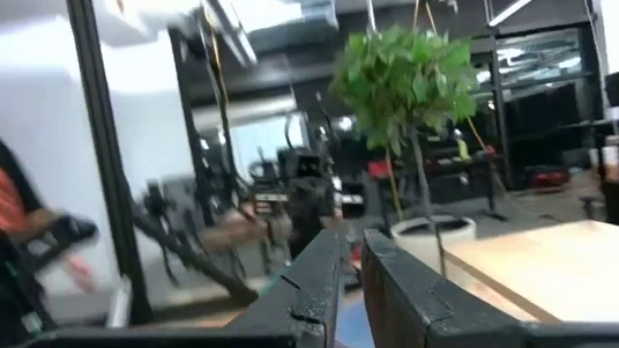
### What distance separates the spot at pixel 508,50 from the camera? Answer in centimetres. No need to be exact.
503 cm.

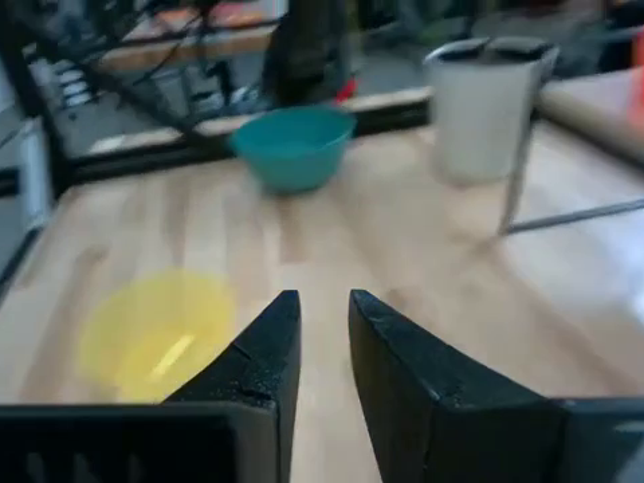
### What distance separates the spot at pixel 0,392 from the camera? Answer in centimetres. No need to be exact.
33 cm.

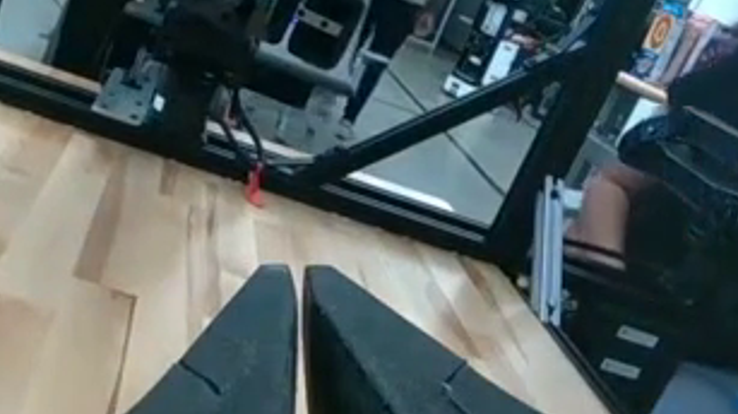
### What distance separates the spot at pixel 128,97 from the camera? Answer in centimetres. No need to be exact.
78 cm.

